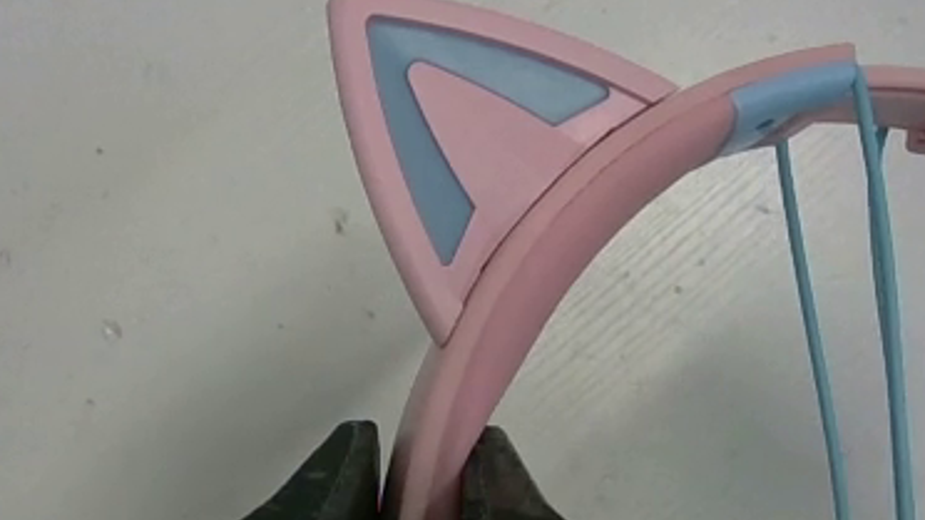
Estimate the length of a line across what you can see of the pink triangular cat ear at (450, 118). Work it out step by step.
True size ≈ 3.9 cm
Edges: (328, 6), (537, 197)
Size in the image = √((537 − 328)² + (197 − 6)²) = 283 px
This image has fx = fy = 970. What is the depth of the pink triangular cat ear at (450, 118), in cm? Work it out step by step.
Distance from the camera = focal length × true size / size in the image = 970 × 3.9 / 283 = 13.4 cm
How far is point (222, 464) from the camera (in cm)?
34.2
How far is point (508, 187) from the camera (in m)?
0.13
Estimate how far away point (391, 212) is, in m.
0.13
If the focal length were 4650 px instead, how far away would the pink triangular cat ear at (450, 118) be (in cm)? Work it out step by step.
Distance from the camera = focal length × true size / size in the image = 4650 × 3.9 / 283 = 64.1 cm
